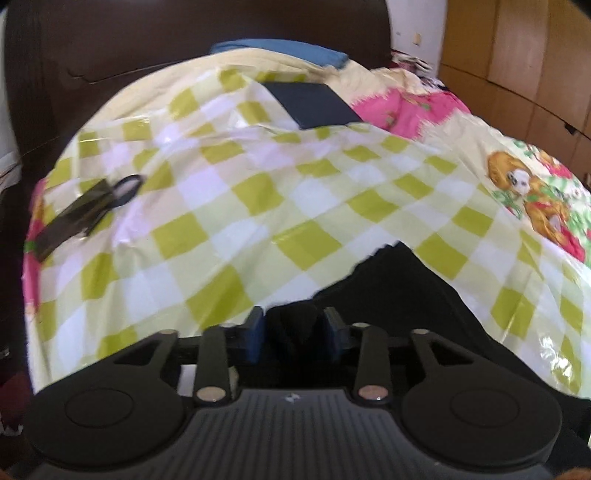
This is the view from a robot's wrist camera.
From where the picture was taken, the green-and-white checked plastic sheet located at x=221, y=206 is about 331 millimetres away.
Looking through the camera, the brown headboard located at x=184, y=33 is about 555 millimetres away.
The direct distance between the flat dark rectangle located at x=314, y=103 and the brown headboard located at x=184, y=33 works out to 439 millimetres.
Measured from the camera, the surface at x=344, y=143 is 492 millimetres away.
